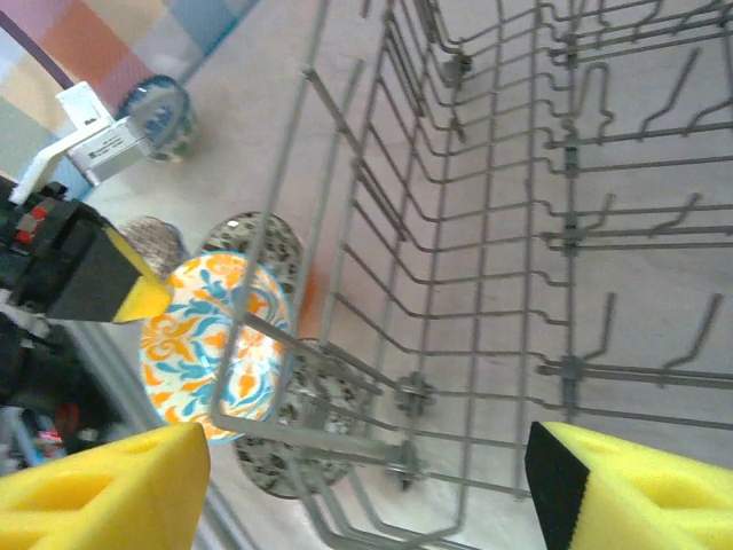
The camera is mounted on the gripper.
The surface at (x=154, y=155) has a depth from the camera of 59 centimeters.
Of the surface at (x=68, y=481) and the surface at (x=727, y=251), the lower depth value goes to the surface at (x=68, y=481).
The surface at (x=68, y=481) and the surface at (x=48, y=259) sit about 24 centimeters from each other.
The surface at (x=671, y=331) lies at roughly 31 centimeters from the camera.
